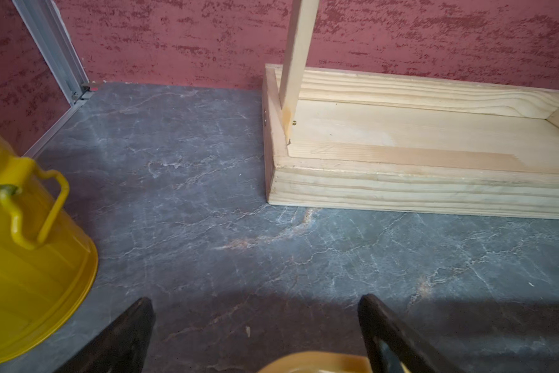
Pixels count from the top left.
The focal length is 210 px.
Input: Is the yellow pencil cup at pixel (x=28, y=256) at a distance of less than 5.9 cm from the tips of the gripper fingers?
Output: No.
